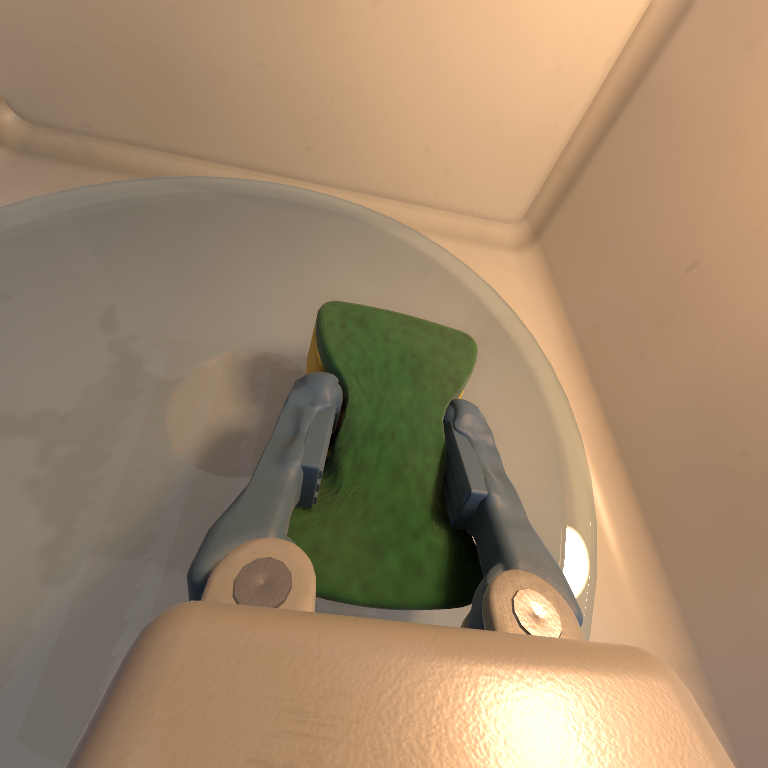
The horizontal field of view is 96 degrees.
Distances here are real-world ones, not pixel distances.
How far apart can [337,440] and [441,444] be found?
1.29 inches

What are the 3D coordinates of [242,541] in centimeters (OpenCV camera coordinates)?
(-2.7, 3.0, 6.5)

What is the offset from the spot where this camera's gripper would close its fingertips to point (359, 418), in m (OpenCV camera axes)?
(-0.009, 0.000, -0.014)

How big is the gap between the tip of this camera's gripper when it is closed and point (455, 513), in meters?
0.04

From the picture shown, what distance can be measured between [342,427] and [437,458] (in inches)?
1.23

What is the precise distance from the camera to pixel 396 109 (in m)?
0.19

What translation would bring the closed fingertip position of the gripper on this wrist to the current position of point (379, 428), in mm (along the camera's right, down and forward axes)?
(-3, 3, -14)

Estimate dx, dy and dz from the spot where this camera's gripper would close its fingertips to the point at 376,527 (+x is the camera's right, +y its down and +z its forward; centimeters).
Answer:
(-0.3, 2.8, -3.0)

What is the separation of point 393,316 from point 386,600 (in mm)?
93

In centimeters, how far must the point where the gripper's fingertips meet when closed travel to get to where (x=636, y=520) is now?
11.9

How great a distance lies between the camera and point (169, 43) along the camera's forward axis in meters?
0.17

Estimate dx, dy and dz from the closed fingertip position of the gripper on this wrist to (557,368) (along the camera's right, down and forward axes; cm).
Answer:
(9.7, -1.9, 7.3)

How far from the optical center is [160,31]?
16.5 centimetres

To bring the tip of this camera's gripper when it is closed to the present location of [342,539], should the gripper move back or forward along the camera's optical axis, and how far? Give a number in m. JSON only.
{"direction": "back", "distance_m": 0.033}

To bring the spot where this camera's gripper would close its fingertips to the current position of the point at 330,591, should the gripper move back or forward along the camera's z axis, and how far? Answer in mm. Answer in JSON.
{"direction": "back", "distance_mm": 40}

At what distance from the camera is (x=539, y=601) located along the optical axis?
66 mm

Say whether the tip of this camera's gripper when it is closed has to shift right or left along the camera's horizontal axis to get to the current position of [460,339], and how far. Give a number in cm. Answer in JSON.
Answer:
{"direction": "right", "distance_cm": 2.8}

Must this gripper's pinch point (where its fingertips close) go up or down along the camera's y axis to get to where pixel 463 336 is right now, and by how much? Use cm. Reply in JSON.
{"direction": "up", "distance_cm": 2.9}

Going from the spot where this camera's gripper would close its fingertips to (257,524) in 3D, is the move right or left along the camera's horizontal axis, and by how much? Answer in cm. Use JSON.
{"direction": "left", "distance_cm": 2.6}

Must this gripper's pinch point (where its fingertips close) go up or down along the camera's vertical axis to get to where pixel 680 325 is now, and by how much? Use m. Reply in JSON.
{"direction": "up", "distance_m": 0.034}
